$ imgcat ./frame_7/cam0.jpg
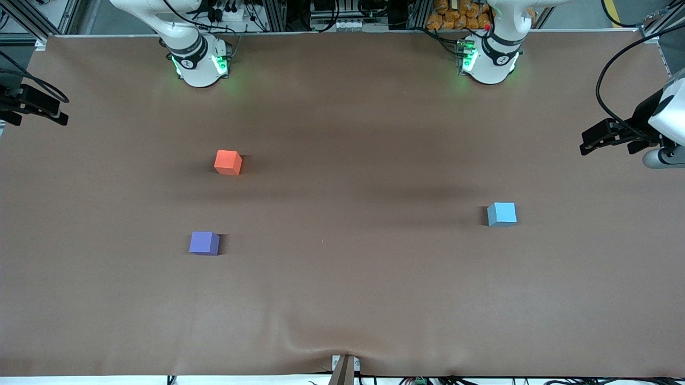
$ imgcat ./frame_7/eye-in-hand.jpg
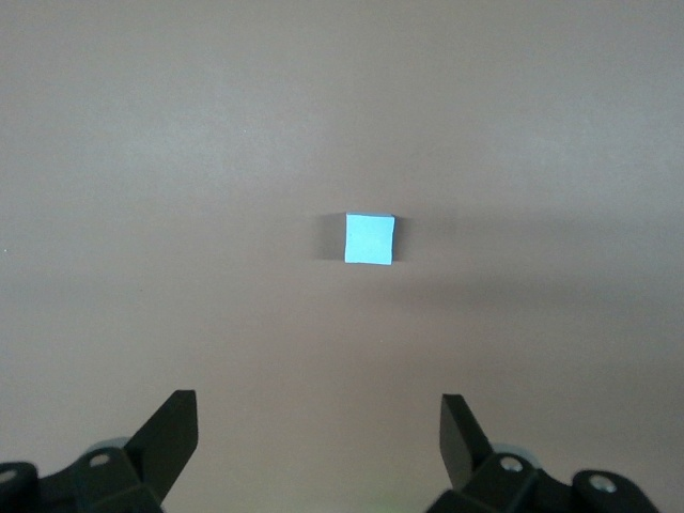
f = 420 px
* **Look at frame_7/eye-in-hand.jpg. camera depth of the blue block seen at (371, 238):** 51.4 cm
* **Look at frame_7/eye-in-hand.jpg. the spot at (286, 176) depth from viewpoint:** 56.2 cm
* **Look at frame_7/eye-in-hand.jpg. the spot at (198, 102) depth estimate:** 54.5 cm
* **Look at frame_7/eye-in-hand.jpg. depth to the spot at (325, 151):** 55.5 cm
